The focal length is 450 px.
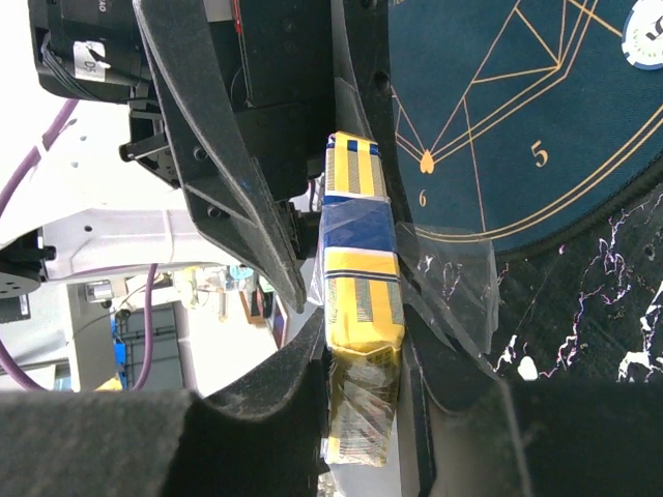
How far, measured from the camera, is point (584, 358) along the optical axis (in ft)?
0.889

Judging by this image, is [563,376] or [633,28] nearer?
[633,28]

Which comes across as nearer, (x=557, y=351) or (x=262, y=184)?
(x=262, y=184)

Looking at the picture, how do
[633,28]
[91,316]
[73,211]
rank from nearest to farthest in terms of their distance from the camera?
[633,28] < [73,211] < [91,316]

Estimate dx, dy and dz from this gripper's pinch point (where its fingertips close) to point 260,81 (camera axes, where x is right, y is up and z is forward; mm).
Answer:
(-42, 92, 48)

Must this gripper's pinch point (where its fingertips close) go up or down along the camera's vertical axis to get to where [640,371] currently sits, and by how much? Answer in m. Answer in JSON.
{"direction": "down", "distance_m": 0.049}

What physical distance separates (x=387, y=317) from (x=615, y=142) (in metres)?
0.200

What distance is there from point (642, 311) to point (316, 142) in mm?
199

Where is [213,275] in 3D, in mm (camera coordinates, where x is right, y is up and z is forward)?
(-298, -70, 1182)

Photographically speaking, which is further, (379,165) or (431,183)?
(431,183)

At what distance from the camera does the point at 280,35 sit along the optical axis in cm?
18.9

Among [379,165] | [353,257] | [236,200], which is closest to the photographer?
[353,257]

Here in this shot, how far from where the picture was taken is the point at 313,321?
4.79 inches

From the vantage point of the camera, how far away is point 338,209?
14.3cm

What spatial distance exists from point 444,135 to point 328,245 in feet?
0.931

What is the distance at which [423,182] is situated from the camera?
41.9 cm

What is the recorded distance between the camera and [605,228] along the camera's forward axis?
0.248 metres

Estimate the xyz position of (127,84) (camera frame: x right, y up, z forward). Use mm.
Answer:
(-107, 87, 248)

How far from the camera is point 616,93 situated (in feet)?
0.749

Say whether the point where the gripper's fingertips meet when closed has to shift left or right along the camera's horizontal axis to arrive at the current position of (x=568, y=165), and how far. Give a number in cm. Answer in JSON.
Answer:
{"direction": "right", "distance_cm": 13.3}

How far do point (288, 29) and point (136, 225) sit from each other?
34.6 cm

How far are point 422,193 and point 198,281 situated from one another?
0.935m

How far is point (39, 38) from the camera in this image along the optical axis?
0.220m

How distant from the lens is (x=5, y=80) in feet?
2.132

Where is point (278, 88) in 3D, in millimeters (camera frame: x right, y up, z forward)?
(-23, 70, 200)

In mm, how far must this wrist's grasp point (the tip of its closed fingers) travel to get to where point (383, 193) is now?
40

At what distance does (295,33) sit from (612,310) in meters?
0.228
